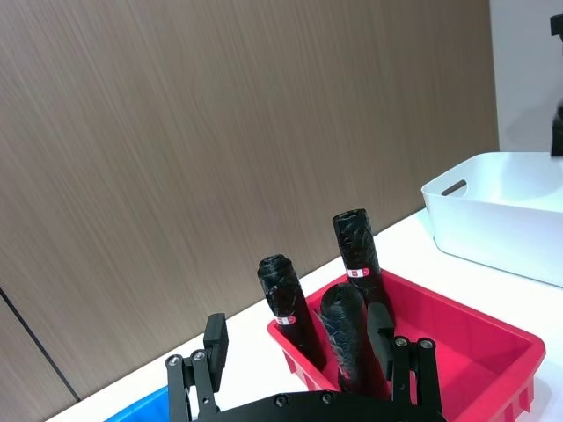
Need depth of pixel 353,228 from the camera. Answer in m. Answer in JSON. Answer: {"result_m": 0.432}
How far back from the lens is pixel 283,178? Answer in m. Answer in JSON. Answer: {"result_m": 0.605}
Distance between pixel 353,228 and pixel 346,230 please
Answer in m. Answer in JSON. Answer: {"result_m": 0.009}
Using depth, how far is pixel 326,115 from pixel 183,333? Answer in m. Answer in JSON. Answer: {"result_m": 0.448}
